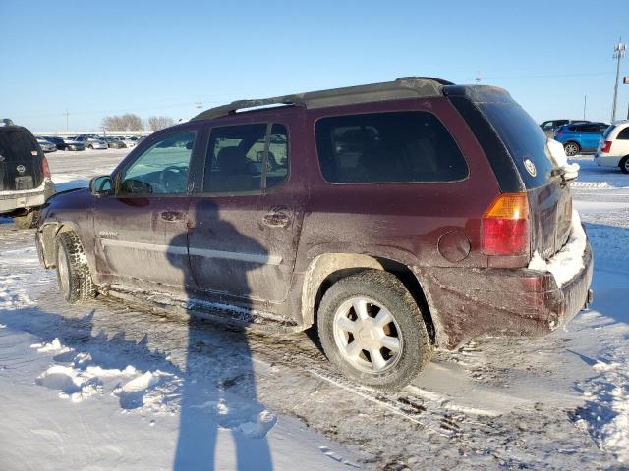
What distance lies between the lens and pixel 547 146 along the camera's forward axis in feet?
11.6

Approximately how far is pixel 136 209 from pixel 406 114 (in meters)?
2.60

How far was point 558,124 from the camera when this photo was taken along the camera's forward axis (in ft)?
95.8

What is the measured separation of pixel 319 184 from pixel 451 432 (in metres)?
1.74

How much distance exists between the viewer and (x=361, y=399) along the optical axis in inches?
126

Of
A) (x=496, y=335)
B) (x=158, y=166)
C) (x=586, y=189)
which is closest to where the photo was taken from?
(x=496, y=335)

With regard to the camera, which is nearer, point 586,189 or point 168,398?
point 168,398

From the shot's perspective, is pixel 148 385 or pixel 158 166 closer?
pixel 148 385

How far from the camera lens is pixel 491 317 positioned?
9.48 feet

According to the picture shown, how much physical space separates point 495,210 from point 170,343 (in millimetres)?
2782

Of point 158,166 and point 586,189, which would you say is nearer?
point 158,166

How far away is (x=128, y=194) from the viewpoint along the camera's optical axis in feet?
15.1

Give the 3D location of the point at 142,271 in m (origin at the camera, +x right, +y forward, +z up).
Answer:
(-1.55, 4.53, -0.32)

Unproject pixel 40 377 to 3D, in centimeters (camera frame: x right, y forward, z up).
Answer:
(-185, 339, -96)

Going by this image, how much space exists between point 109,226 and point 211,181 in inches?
52.9

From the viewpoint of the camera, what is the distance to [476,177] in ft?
9.40

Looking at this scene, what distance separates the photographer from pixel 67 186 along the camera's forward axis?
15.8 m

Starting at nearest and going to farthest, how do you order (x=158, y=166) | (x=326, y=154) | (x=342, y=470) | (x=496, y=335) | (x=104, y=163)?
(x=342, y=470)
(x=496, y=335)
(x=326, y=154)
(x=158, y=166)
(x=104, y=163)

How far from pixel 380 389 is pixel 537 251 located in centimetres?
132

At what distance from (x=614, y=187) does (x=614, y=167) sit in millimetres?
5117

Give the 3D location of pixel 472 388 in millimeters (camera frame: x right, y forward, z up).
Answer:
(1046, 3320, -1013)

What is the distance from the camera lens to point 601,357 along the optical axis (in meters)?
3.63

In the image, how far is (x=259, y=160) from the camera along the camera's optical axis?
12.4 ft
